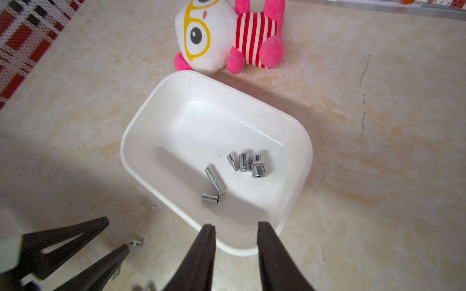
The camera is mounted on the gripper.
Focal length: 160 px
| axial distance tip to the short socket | 127 millimeters |
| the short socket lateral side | left |
